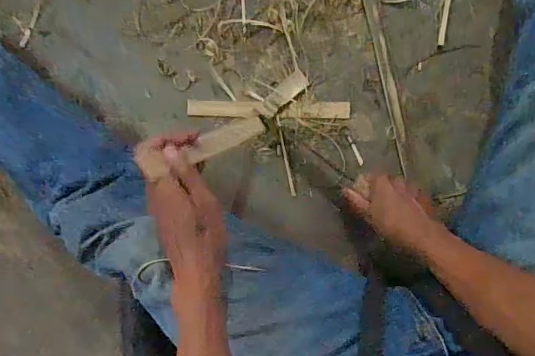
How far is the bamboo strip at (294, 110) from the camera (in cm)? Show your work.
Endpoints: (186, 107), (350, 110)
True size ≈ 24.0 cm
Size in the image = √((350 − 186)² + (110 − 107)²) = 164 px
Focal length ≈ 450 px
Distance = focal length × true size ÷ size in the image = 450 × 24.0 ÷ 164 = 65.9 cm
